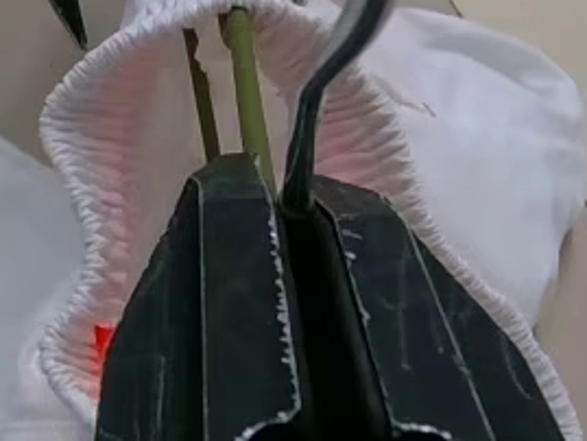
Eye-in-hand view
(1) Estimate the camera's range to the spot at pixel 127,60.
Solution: approx. 14 cm
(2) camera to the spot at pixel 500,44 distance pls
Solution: approx. 36 cm
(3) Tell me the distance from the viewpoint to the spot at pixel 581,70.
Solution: approx. 42 cm
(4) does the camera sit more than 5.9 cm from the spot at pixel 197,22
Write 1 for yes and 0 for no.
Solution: 1
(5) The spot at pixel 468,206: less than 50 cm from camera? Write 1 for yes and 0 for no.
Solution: 1
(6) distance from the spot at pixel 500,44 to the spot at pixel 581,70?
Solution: approx. 7 cm
